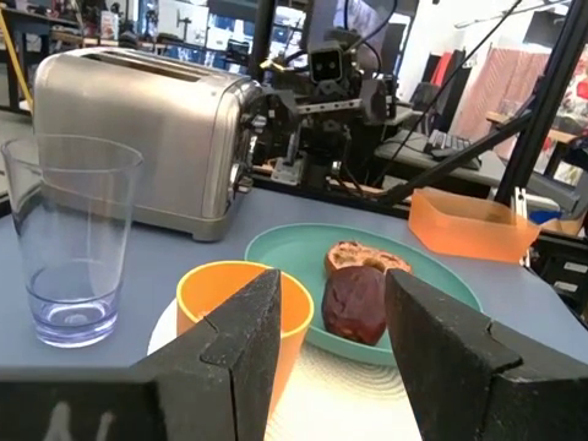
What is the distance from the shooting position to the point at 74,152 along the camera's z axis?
0.306m

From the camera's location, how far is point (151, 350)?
316mm

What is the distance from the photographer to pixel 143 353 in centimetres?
31.4

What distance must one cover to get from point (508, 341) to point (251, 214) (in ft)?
1.858

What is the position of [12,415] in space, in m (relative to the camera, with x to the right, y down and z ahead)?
(-0.025, 0.017, 0.034)

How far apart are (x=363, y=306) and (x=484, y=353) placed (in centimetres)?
28.0

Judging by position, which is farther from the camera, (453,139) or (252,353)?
(453,139)

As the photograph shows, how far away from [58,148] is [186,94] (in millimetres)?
189

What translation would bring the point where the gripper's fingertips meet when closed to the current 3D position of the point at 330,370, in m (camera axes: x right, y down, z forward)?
(0.019, 0.107, 0.224)

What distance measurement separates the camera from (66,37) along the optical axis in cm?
358.6

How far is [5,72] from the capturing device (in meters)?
3.913

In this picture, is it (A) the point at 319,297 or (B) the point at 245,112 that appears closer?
(A) the point at 319,297

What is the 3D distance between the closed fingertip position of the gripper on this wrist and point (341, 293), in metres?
0.247

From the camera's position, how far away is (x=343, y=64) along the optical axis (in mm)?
561

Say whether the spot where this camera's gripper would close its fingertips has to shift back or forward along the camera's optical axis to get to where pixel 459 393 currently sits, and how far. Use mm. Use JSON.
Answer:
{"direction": "back", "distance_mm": 42}

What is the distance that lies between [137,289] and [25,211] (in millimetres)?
150

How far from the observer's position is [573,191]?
7.428 ft

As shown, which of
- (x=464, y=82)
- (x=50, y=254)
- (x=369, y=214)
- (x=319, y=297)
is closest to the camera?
(x=50, y=254)

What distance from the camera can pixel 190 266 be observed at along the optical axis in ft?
1.466

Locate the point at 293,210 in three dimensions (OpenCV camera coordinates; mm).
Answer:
(-1, -18, 677)

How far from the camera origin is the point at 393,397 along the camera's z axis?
0.319 meters

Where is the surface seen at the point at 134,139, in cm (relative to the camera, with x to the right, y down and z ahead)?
(-18.5, -9.4, 46.1)

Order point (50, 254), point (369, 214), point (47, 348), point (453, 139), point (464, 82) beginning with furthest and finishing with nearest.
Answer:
point (464, 82), point (453, 139), point (369, 214), point (47, 348), point (50, 254)

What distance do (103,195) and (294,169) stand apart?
0.592 meters

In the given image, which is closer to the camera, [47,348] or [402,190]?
[47,348]

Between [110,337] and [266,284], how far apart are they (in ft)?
0.927

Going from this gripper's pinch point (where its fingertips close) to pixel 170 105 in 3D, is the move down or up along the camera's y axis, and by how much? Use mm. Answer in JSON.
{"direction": "up", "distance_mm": 149}
